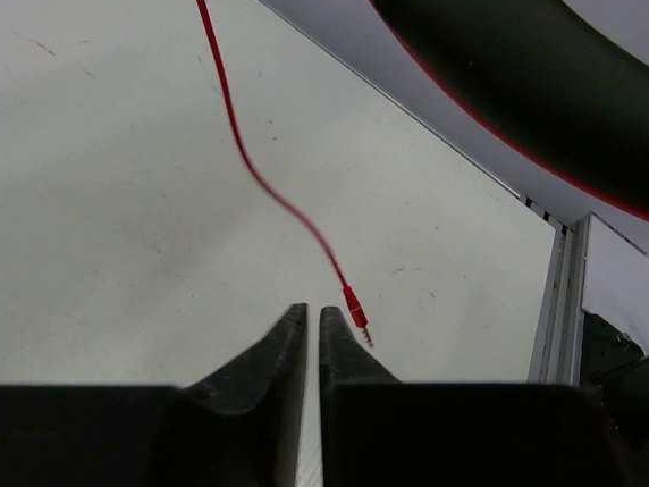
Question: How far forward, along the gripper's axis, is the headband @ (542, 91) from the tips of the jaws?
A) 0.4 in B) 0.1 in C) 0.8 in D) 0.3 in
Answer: C) 0.8 in

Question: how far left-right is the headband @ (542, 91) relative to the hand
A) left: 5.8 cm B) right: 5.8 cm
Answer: B) right: 5.8 cm

